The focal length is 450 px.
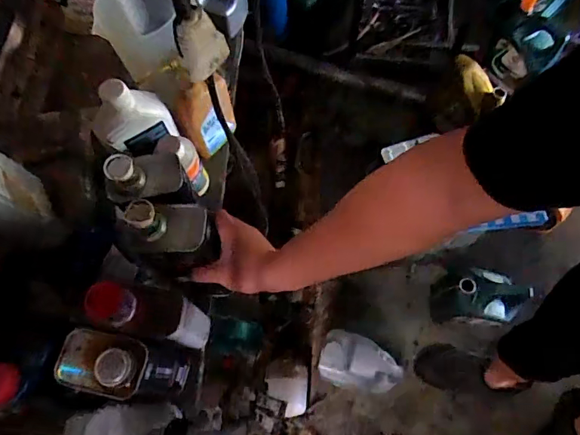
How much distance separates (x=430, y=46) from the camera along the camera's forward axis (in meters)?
1.498

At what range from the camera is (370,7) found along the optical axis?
1.629 metres

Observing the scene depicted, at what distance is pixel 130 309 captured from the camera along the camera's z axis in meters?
0.575

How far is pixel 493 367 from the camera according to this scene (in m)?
1.110

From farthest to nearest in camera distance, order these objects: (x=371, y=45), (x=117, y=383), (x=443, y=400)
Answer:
1. (x=371, y=45)
2. (x=443, y=400)
3. (x=117, y=383)

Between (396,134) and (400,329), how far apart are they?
0.650m

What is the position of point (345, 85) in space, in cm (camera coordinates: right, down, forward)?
(18.8, -44.8, 150.3)

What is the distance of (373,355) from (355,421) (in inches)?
11.14

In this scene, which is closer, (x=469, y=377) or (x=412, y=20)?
(x=469, y=377)

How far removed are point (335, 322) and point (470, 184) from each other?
1.014 m

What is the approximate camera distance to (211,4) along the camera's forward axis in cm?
88.5

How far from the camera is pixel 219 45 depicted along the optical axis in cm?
33.6

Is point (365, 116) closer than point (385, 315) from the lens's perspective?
No

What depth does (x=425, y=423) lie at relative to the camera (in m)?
1.186

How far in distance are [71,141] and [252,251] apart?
0.472 meters

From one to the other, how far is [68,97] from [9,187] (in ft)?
1.668

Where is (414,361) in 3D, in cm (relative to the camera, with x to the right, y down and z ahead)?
(34.6, 39.8, 122.7)

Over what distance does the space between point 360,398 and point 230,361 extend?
37.0 cm

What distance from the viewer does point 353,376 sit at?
0.983 m

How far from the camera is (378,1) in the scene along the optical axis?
1.634 metres

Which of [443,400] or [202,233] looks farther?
[443,400]

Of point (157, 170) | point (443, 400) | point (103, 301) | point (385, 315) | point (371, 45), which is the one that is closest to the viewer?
point (103, 301)

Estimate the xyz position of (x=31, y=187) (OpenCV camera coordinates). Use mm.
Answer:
(-392, -45, 685)
